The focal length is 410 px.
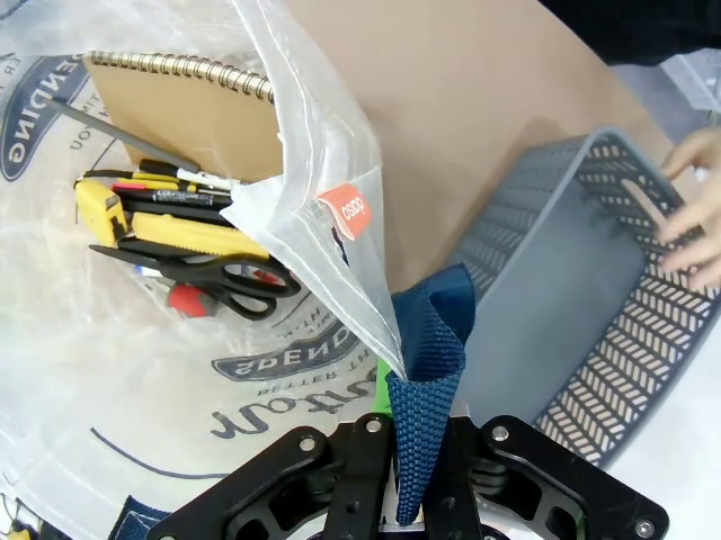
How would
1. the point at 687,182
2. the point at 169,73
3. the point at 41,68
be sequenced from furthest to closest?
1. the point at 687,182
2. the point at 41,68
3. the point at 169,73

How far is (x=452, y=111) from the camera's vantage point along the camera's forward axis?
342 mm

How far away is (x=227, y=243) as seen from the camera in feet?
0.934

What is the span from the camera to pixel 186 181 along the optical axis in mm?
290

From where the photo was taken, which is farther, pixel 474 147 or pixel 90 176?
pixel 474 147

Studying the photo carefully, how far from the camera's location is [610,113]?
1.148 feet

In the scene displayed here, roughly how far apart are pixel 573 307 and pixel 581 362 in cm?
7.3

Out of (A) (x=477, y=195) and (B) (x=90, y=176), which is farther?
(A) (x=477, y=195)

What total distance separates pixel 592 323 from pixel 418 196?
0.245 meters

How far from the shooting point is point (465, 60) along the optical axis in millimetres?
330

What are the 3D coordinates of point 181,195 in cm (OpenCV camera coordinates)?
(-13.6, -6.3, 28.6)

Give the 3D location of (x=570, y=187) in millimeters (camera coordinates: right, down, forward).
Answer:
(209, -91, 365)

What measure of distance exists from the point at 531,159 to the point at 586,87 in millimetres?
123

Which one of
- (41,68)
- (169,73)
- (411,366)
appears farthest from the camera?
(41,68)

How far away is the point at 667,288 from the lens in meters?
0.345

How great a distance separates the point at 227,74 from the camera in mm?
173

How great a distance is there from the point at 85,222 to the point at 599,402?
0.515 meters

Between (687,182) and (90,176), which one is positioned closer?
(90,176)

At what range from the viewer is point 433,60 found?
329 mm

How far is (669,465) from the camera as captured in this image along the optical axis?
445 millimetres

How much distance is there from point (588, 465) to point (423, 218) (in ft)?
0.998

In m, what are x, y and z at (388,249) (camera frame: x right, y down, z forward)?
(0.024, -0.026, 0.370)

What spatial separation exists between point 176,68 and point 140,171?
6.86 inches
